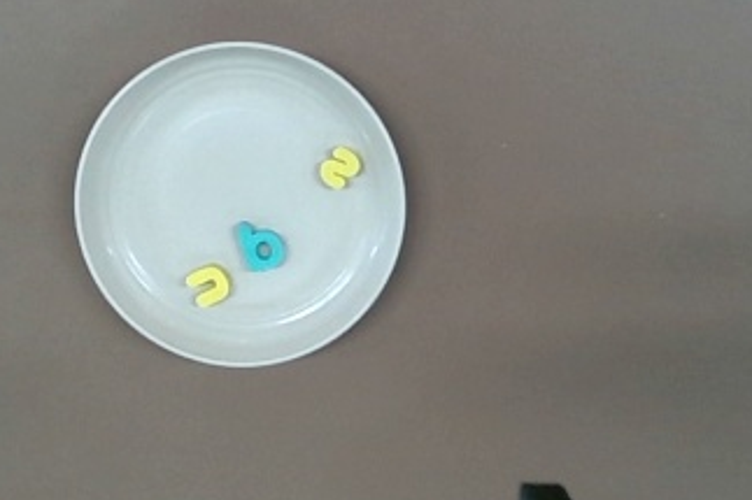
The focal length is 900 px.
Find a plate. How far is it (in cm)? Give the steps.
Location: (238, 173)
Opposite edges: (75, 204), (403, 204)
Size in the image = 403 - 75 = 328 px
Actual size ≈ 19.7 cm
Depth = focal length × actual size / size in the image = 900 × 19.7 / 328 = 54.1 cm
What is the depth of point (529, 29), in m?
0.543
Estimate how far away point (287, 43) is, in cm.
54.7
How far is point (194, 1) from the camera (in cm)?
54.5
